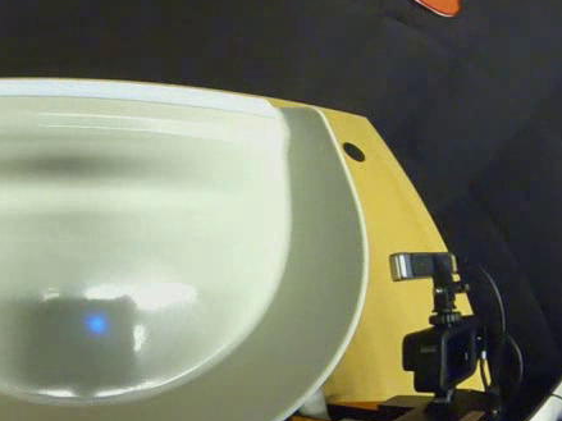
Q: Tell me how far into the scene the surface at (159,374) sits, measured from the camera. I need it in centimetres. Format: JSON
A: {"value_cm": 12.7}
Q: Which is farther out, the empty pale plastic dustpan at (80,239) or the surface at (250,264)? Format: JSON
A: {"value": "surface at (250,264)"}
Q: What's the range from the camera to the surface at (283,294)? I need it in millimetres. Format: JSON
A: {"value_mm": 153}
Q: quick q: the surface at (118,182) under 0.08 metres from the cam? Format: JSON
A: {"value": false}
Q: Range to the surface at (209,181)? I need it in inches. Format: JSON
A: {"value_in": 6.2}
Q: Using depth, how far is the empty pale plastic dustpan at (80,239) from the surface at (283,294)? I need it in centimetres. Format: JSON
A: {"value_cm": 7.9}
